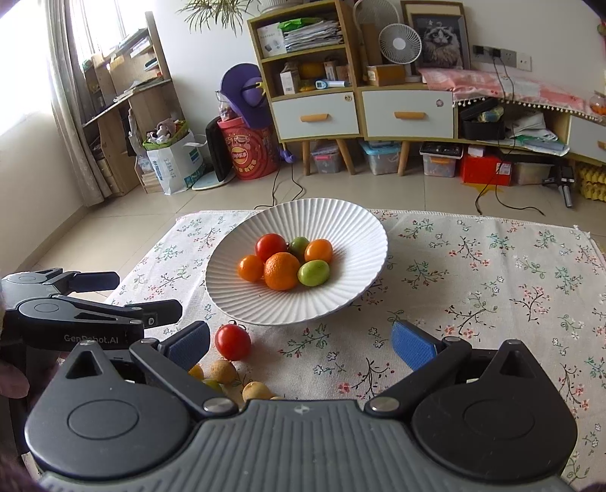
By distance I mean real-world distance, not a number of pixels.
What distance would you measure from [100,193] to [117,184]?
17.2 centimetres

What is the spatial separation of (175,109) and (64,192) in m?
1.15

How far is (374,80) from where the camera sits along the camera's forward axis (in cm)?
88.4

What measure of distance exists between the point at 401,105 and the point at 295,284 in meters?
0.93

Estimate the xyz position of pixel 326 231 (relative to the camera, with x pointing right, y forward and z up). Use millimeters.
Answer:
(32, 352, 32)

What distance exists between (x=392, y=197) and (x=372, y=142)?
11.57 inches

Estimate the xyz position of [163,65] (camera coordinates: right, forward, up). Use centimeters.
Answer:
(-85.7, 130.6, 120.1)

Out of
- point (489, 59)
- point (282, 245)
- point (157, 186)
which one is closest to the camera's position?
point (282, 245)

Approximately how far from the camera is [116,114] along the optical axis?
1.58 meters

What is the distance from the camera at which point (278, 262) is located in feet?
0.96

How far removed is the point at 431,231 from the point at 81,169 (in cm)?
229.5

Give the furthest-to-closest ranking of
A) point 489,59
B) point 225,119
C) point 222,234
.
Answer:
1. point 225,119
2. point 489,59
3. point 222,234

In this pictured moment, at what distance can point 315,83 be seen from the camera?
1003 millimetres

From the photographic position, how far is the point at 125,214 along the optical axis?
1552 millimetres

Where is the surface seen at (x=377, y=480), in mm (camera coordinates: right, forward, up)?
(13, 35, -37)

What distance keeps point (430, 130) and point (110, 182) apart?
2.17 m

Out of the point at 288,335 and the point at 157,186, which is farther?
the point at 157,186

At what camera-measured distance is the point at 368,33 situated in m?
0.83

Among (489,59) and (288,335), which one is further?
(489,59)

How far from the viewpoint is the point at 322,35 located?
0.80 m

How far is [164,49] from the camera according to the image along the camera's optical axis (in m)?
1.22

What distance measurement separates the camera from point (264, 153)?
1.34 meters

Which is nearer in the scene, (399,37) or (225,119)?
(399,37)
